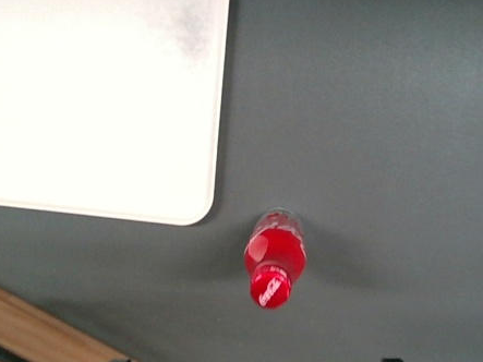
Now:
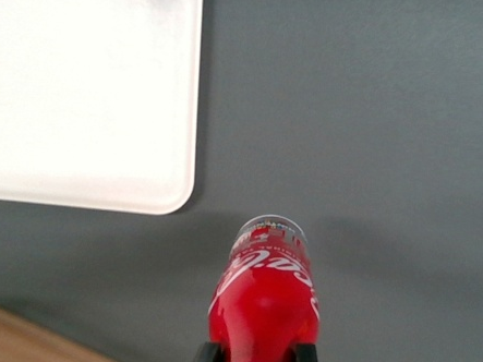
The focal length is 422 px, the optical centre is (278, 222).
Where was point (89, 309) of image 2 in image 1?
[118, 311]
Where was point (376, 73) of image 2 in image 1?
[368, 108]
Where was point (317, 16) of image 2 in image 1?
[318, 62]
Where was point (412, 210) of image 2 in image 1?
[402, 225]
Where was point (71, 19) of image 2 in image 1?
[119, 65]
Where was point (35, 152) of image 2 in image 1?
[81, 172]
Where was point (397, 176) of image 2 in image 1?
[388, 194]
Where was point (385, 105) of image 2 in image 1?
[376, 134]
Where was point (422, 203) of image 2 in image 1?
[411, 218]
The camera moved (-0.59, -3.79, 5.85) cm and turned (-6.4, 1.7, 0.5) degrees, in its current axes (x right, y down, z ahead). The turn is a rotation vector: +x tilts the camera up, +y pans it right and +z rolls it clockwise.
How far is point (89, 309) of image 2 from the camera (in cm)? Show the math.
In image 1: (118, 311)
Lens distortion: small
Corrected for the turn = (118, 311) rotated by (6.4, -1.7, -0.5) degrees = (107, 265)
Parallax in y = 265 - 309 = -44 px
Pixels from centre = 265 - 222 = 43 px
Depth = (focal length · move down - pixels from centre · move ahead) / parallax = (422 · (-3.79) - 43 · 5.85) / (-44) = (-1599.38 - 251.55) / (-44) = -1850.93 / (-44) = 42.1 cm
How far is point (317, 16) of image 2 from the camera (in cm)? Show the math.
In image 1: (318, 62)
Lens distortion: small
Corrected for the turn = (318, 62) rotated by (6.4, -1.7, -0.5) degrees = (305, 6)
Parallax in x = 305 - 317 = -12 px
Pixels from centre = 305 - 278 = 27 px
Depth = (focal length · move right - pixels from centre · move ahead) / parallax = (422 · (-0.59) - 27 · 5.85) / (-12) = (-248.98 - 157.95) / (-12) = -406.93 / (-12) = 33.9 cm
